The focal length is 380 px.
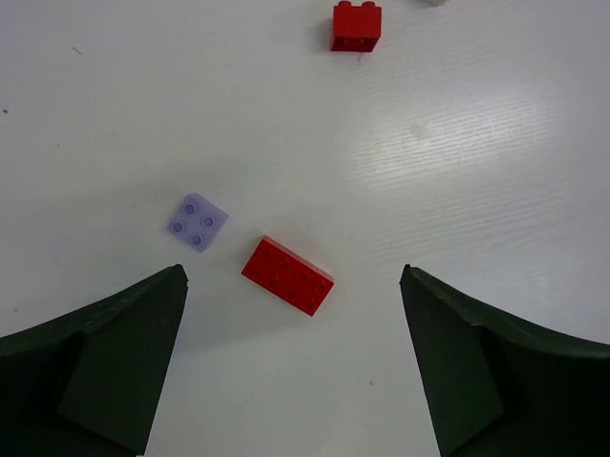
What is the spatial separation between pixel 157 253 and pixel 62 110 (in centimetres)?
12.7

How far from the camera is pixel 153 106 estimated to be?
28.1cm

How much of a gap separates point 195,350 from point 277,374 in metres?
0.070

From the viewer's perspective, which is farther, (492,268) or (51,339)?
(492,268)

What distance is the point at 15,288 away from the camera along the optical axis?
30.0 cm

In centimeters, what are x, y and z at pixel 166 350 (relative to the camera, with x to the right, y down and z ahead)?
(-4.8, 4.3, 13.1)

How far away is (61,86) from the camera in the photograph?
279mm

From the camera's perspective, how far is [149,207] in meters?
0.291

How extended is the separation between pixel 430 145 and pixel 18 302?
0.349m

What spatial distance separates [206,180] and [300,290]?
110 millimetres

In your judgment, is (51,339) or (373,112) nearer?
(51,339)

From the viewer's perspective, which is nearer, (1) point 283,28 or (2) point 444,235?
(1) point 283,28

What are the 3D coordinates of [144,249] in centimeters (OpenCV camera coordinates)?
(-12.6, 1.6, 29.6)

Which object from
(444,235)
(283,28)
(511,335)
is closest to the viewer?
(511,335)

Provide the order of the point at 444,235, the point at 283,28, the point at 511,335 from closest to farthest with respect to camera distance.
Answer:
the point at 511,335 < the point at 283,28 < the point at 444,235

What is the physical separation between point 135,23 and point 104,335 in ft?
0.862

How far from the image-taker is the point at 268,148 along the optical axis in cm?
28.5

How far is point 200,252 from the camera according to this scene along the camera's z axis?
0.280m

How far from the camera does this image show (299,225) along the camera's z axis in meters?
0.293

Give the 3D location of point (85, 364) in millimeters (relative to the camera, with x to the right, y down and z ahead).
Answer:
(-49, 30, 84)

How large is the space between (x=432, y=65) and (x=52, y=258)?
32.9cm

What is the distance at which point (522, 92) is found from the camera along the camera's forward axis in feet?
0.915

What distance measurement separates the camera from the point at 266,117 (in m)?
0.282
